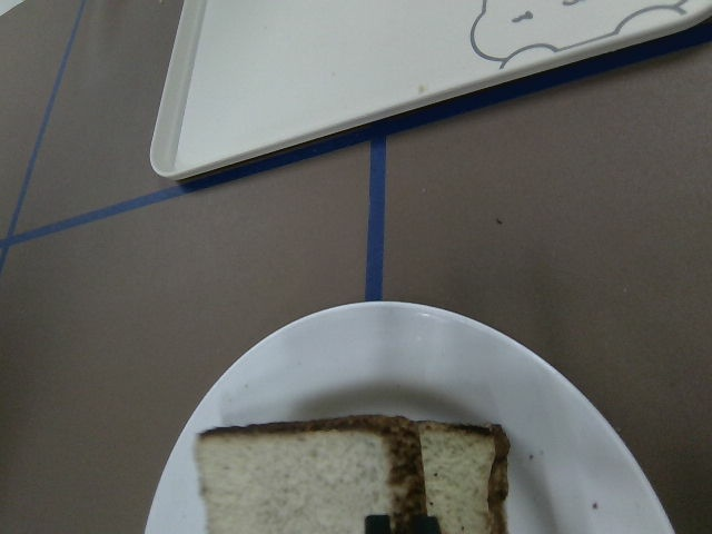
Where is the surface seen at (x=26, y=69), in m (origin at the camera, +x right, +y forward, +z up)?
(-0.406, 0.628, 0.240)

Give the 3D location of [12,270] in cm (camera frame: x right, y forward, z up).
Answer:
(-31.7, 47.2, -0.5)

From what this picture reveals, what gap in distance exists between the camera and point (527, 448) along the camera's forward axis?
0.615ft

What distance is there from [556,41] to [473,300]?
0.471ft

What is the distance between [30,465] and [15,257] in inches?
8.20

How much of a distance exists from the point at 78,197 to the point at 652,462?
1.534 feet

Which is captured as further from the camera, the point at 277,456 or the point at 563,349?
the point at 563,349

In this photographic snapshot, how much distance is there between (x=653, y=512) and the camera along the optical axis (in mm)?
154

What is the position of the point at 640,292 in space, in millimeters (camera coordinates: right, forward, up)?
(115, 209, -11)

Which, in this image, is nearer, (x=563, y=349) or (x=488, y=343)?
(x=488, y=343)

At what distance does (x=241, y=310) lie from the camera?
0.31 m

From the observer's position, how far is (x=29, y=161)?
0.53 meters

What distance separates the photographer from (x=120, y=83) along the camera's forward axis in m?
0.49

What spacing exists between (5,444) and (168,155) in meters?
0.25

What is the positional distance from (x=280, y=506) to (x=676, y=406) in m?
0.15

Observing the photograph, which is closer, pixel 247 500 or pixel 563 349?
pixel 247 500

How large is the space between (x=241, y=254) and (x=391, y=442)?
197 millimetres

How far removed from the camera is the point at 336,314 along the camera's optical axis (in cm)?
23.3

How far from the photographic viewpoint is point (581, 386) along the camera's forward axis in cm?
20.7

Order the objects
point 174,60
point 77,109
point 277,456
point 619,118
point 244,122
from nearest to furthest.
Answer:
1. point 277,456
2. point 619,118
3. point 244,122
4. point 174,60
5. point 77,109

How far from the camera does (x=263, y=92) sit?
0.37 metres

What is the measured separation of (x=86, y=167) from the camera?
1.542 feet

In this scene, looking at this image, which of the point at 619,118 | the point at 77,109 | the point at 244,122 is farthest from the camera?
the point at 77,109
